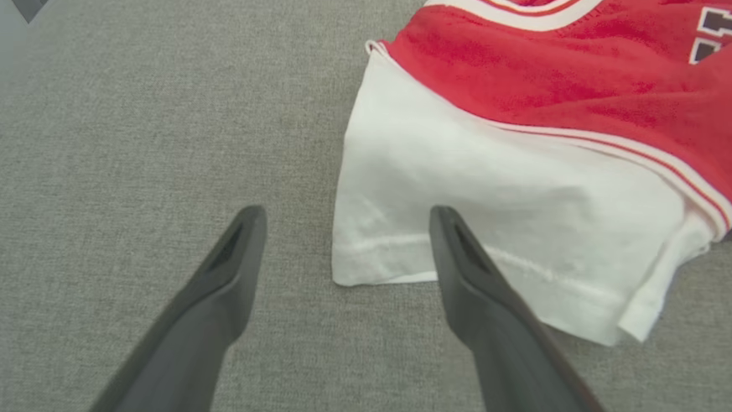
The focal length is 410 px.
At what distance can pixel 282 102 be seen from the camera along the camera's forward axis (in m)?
0.206

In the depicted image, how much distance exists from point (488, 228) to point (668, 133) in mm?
79

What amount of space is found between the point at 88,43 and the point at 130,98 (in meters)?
0.070

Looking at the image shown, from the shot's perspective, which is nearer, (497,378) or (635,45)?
(497,378)

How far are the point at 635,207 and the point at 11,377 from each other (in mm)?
239

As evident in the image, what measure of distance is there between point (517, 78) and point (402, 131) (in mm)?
86

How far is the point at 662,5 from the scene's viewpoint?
0.203 meters

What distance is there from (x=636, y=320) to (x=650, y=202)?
1.53 inches

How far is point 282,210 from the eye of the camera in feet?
0.585

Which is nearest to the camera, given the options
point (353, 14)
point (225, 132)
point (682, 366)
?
point (682, 366)

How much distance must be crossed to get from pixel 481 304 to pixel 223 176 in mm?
141

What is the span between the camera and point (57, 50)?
237mm

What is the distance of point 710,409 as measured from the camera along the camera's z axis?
15.8 cm

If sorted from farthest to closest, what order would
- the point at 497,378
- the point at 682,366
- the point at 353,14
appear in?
the point at 353,14 → the point at 682,366 → the point at 497,378

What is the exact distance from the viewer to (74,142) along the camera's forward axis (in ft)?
0.639

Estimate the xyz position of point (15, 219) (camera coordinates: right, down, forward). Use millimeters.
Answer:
(-163, 6, 175)

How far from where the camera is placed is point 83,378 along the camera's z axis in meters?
0.150

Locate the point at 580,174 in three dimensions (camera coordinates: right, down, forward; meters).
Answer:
(0.071, -0.010, 0.141)

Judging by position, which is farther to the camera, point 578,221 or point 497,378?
point 578,221

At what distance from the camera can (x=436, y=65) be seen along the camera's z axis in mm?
204

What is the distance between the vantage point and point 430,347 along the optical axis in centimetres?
16.0

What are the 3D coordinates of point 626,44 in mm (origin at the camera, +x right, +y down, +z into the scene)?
(125, -78, 201)

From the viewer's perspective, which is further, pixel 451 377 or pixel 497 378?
pixel 451 377
